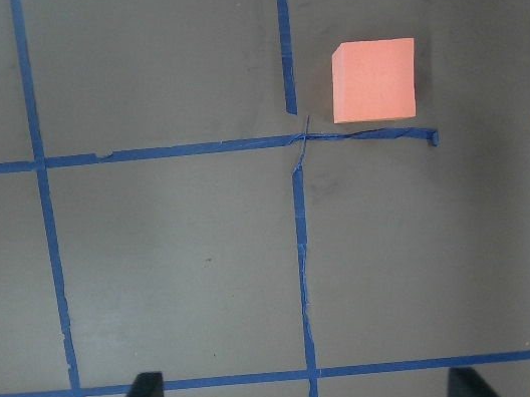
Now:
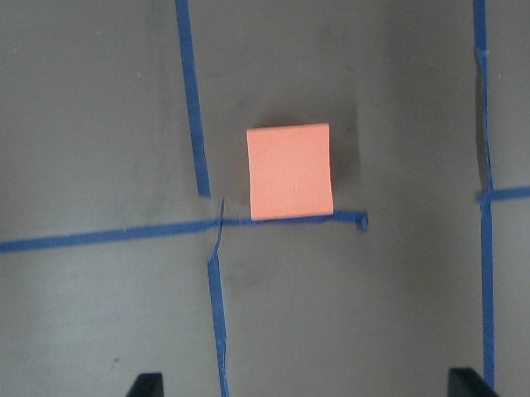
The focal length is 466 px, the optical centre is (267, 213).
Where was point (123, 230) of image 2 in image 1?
[220, 142]
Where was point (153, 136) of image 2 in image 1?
[249, 58]
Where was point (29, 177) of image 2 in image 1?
[141, 94]
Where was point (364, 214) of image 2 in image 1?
[435, 130]
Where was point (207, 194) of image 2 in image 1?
[294, 112]
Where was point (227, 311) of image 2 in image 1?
[308, 218]
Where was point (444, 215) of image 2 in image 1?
[506, 133]
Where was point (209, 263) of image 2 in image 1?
[294, 173]
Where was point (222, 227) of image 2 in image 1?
[307, 141]
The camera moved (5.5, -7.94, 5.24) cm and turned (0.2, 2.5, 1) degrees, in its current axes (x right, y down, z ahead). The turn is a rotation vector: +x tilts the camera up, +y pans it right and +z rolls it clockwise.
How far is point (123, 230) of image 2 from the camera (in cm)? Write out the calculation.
Match in image 1: (220, 142)
Lens distortion: small
Without the rotation = (220, 142) rotated by (-0.2, -2.5, -1) degrees = (198, 144)
Shift in y = 144 - 230 = -86 px
Pixels from centre = 144 - 213 = -69 px
Depth = (focal length · move down - pixels from centre · move ahead) / shift = (466 · (-7.94) - (-69) · 5.24) / (-86) = (-3700.04 - (-361.56)) / (-86) = -3338.48 / (-86) = 38.8 cm
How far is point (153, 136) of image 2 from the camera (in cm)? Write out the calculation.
Match in image 1: (249, 58)
Lens distortion: small
Without the rotation = (249, 58) rotated by (-0.2, -2.5, -1) degrees = (226, 60)
Shift in y = 60 - 136 = -76 px
Pixels from centre = 60 - 213 = -153 px
Depth = (focal length · move down - pixels from centre · move ahead) / shift = (466 · (-7.94) - (-153) · 5.24) / (-76) = (-3700.04 - (-801.72)) / (-76) = -2898.32 / (-76) = 38.1 cm
